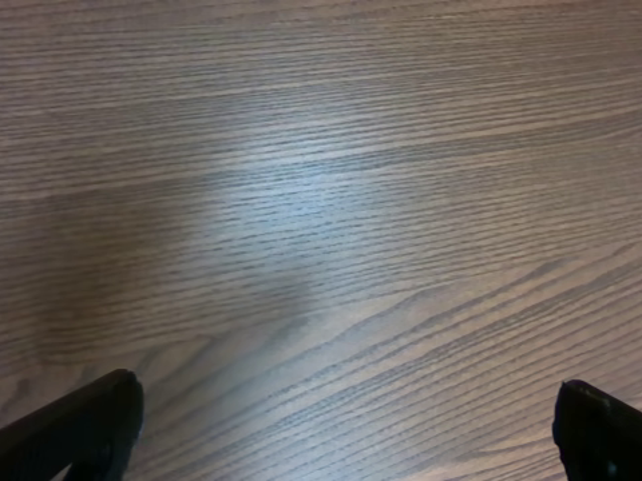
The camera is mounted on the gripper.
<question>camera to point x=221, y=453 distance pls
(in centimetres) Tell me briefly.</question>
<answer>Point x=221, y=453 sits 25.5 centimetres from the camera.</answer>
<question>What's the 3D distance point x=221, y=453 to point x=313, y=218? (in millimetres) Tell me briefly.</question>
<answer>Point x=221, y=453 and point x=313, y=218 sit about 147 millimetres from each other.</answer>
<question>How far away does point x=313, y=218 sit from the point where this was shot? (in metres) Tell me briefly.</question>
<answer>From the viewpoint of this photo, point x=313, y=218 is 0.261 metres away.</answer>
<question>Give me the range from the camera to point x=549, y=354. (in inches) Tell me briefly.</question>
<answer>Measured from the camera, point x=549, y=354 is 11.9 inches away.</answer>
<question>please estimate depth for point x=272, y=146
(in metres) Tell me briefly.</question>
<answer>Measured from the camera, point x=272, y=146 is 0.254 metres away.</answer>
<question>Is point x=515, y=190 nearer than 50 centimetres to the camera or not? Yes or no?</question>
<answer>Yes.</answer>
